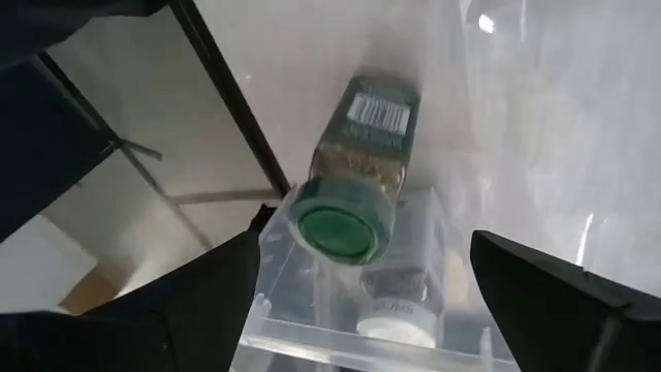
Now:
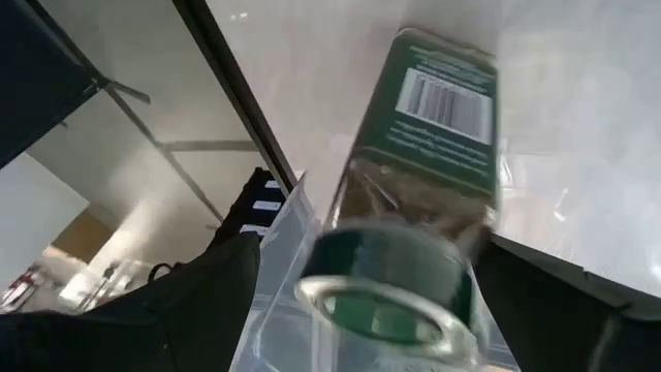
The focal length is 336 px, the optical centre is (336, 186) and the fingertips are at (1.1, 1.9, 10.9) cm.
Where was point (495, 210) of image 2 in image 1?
[408, 169]
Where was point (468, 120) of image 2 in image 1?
[392, 121]
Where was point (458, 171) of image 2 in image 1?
[383, 148]
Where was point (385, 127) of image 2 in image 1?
[340, 126]
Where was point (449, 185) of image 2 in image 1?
[378, 155]
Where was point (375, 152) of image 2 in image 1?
[333, 138]
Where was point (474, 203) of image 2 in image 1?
[395, 164]
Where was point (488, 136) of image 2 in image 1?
[405, 129]
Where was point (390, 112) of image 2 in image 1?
[343, 118]
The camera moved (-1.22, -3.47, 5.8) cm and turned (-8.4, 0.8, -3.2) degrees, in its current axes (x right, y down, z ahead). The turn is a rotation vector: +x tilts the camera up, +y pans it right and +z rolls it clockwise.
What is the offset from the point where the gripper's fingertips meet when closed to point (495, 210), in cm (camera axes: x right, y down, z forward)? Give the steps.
In image 1: (408, 169)
Lens distortion: small
Without the rotation = (408, 169) rotated by (8.4, -0.8, 3.2) degrees = (407, 123)
Disparity in x = 407 - 495 = -88 px
Pixels from centre = 407 - 336 = 71 px
Depth = (focal length * move right - pixels from centre * move ahead) / disparity = (336 * (-1.22) - 71 * 5.8) / (-88) = (-409.92 - 411.8) / (-88) = -821.72 / (-88) = 9.3 cm
Right of the camera = (x - centre x) * depth / focal length = (495 - 336) * 9.3 / 336 = 4.4 cm
Down from the camera = (y - centre y) * depth / focal length = (210 - 186) * 9.3 / 336 = 0.7 cm
From the fingertips = (right, down, depth) - fingertips = (4.4, 0.7, 9.3) - (1.1, 1.9, 10.9) = (3.3, -1.2, -1.6) cm
If I closed now, would that point be between the fingertips? maybe
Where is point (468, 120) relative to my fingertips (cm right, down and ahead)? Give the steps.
In image 1: (392, 121)
Lens distortion: small
Without the rotation = (392, 121) rotated by (8.4, -0.8, 3.2) degrees = (394, 72)
Disparity in x = 394 - 468 = -74 px
Pixels from centre = 394 - 336 = 58 px
Depth = (focal length * move right - pixels from centre * move ahead) / disparity = (336 * (-1.22) - 58 * 5.8) / (-74) = (-409.92 - 336.4) / (-74) = -746.32 / (-74) = 10.1 cm
Right of the camera = (x - centre x) * depth / focal length = (468 - 336) * 10.1 / 336 = 4.0 cm
Down from the camera = (y - centre y) * depth / focal length = (120 - 186) * 10.1 / 336 = -2.0 cm
From the fingertips = (right, down, depth) - fingertips = (4.0, -2.0, 10.1) - (1.1, 1.9, 10.9) = (2.9, -3.9, -0.8) cm
If I closed now, would that point be between the fingertips? no
